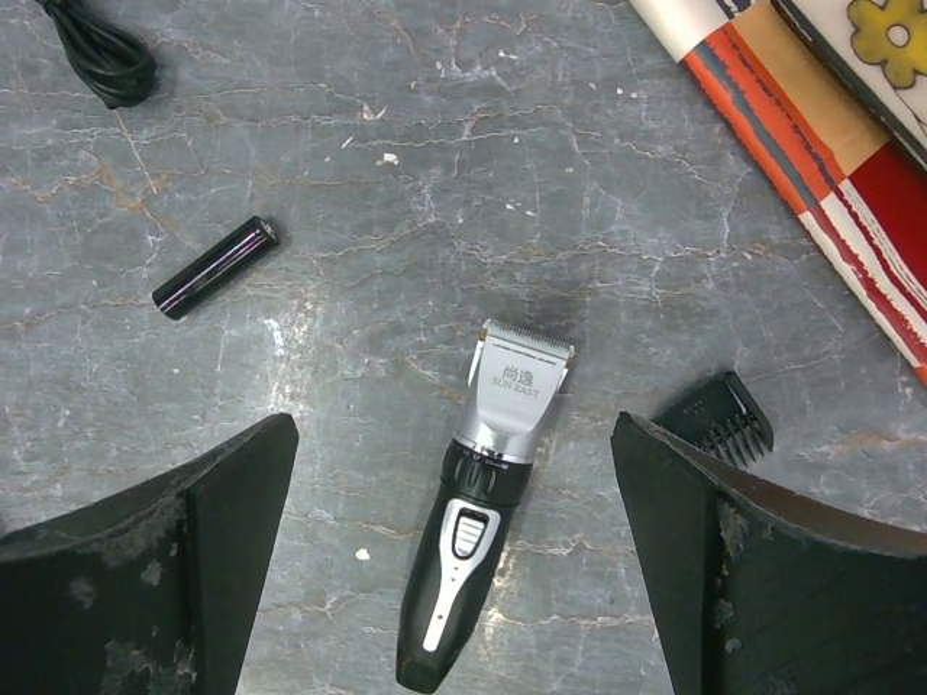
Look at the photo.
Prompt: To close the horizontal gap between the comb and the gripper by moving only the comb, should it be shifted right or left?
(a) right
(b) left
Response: b

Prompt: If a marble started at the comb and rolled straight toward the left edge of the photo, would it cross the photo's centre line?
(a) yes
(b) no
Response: a

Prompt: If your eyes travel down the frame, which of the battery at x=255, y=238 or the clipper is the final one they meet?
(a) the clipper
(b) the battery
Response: a

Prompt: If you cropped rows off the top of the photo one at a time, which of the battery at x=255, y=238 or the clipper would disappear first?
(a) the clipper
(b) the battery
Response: b

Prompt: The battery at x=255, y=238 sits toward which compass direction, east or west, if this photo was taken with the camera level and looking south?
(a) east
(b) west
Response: a

